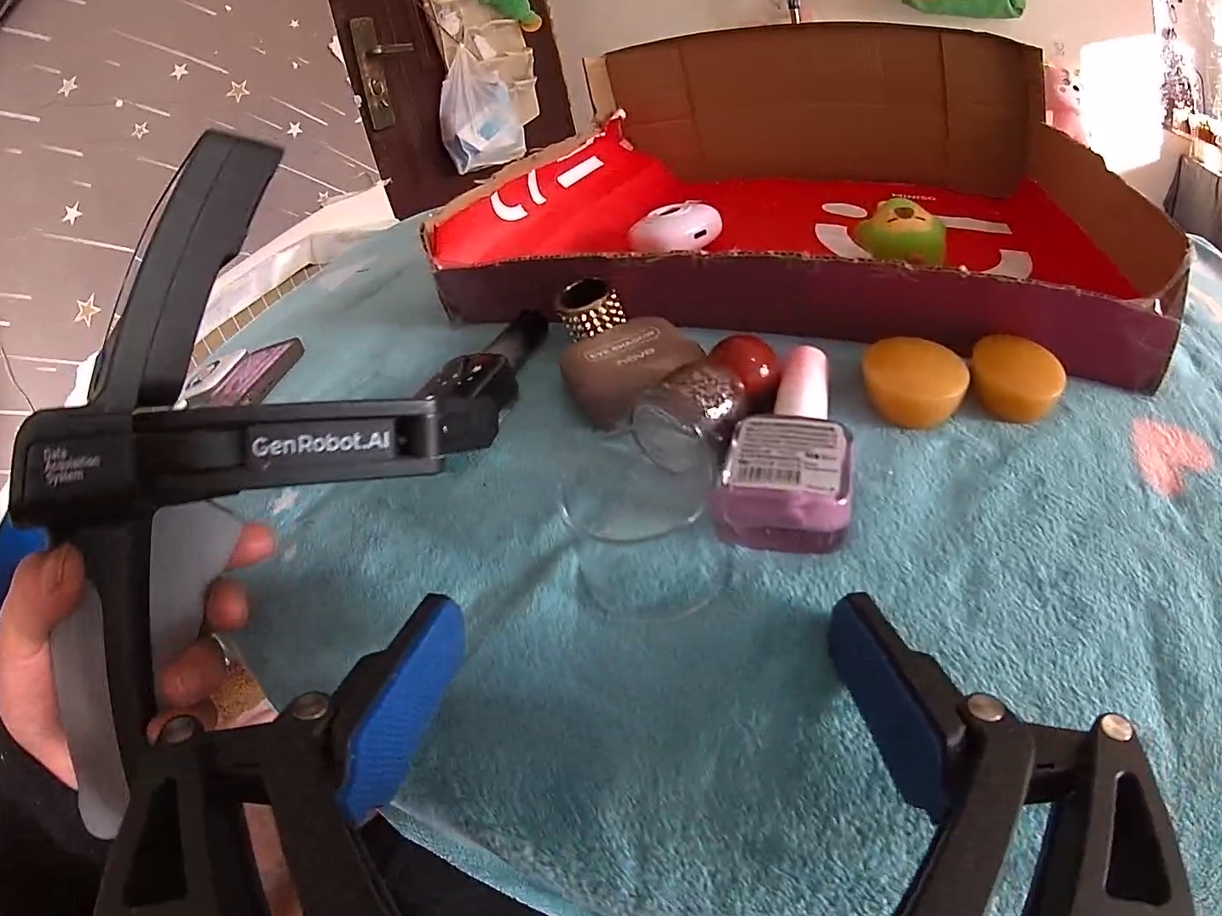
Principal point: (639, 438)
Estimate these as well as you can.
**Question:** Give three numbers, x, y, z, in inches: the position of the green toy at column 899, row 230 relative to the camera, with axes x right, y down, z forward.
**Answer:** [4.7, -4.2, 8.1]

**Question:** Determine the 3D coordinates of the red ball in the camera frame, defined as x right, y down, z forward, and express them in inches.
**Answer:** [1.4, -1.3, 6.7]

